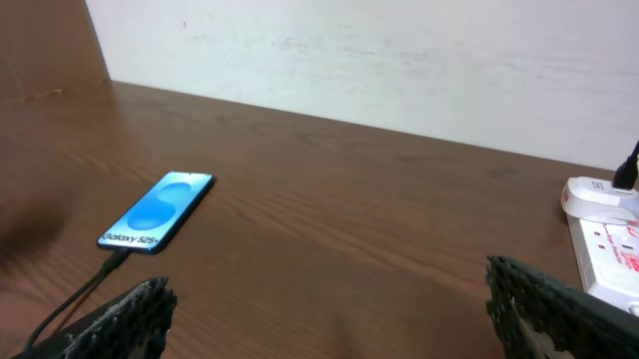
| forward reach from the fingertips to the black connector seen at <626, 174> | 246 millimeters |
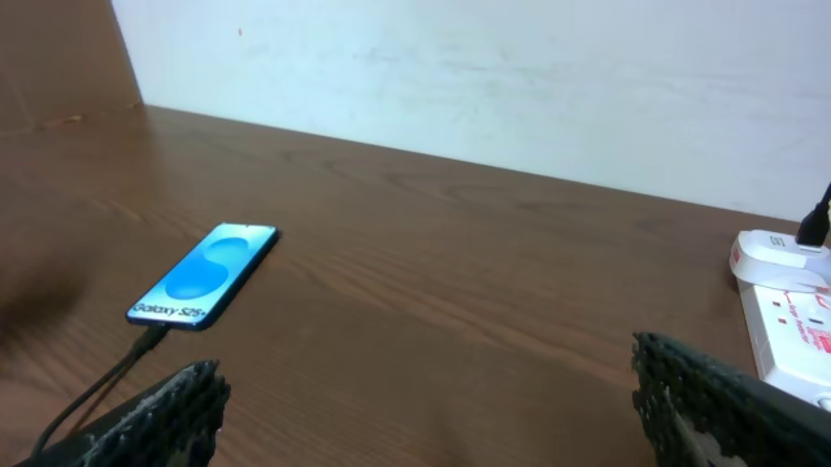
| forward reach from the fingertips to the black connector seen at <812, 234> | 246 millimeters |
